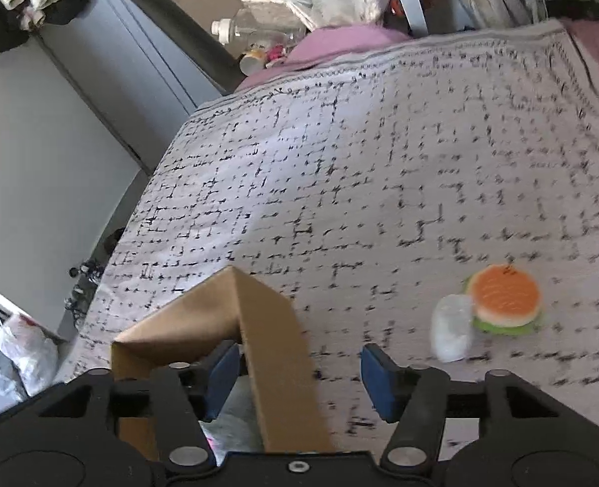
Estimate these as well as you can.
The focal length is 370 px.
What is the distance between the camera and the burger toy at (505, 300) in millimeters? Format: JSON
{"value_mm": 228}

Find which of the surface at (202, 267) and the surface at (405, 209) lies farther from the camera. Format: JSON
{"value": "surface at (202, 267)"}

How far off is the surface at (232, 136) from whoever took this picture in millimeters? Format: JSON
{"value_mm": 604}

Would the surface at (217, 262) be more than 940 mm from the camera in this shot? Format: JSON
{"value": false}

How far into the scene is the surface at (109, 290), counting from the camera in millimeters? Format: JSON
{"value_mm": 501}

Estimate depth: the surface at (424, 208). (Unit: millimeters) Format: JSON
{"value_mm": 344}

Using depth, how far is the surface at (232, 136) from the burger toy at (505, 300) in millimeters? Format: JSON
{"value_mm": 505}

